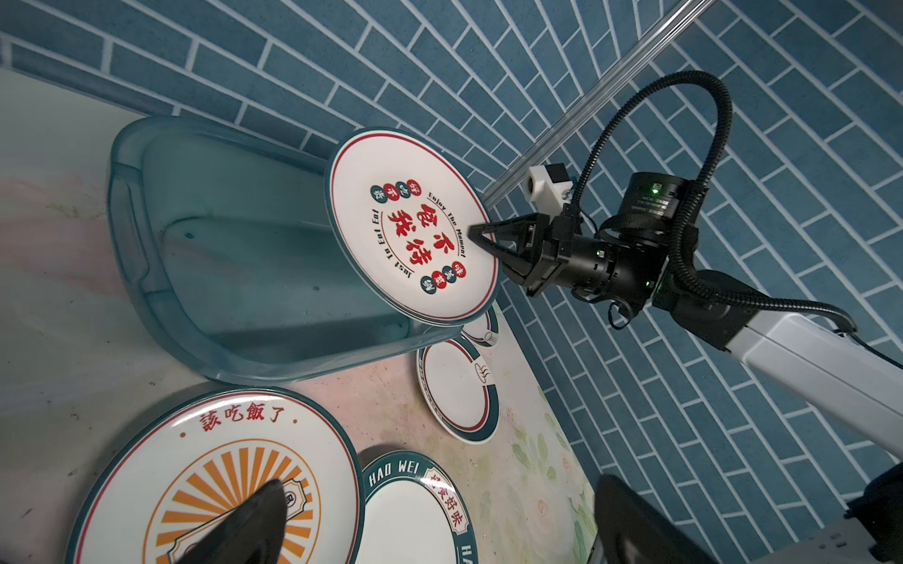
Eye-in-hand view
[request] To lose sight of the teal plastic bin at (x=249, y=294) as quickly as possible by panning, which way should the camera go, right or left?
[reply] right
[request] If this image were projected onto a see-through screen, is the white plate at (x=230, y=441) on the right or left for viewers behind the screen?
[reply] right
